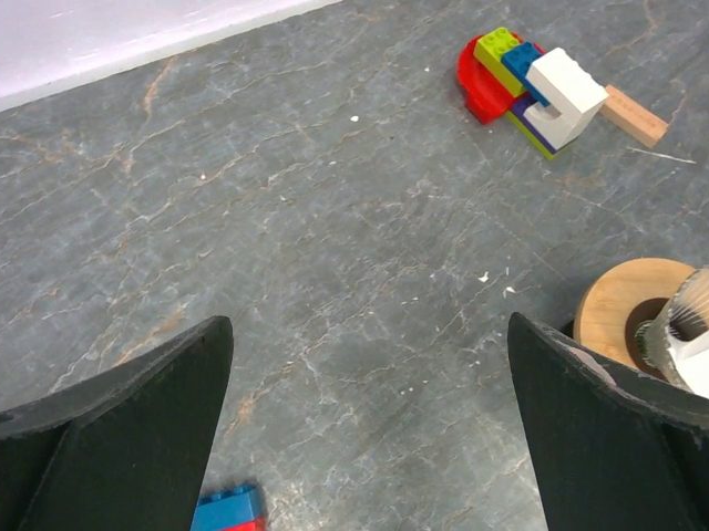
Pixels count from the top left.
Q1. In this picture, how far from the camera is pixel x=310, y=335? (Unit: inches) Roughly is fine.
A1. It's 16 in away.

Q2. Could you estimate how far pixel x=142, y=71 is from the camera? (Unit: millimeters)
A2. 500 mm from the camera.

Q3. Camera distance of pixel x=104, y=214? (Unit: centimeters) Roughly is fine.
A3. Looks like 45 cm.

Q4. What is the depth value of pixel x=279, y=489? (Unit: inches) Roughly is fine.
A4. Pixel x=279, y=489 sits about 14 in away.

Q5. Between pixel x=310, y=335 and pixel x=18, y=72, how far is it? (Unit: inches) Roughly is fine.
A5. Just about 16 in.

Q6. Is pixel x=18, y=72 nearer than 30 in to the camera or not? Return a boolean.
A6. true

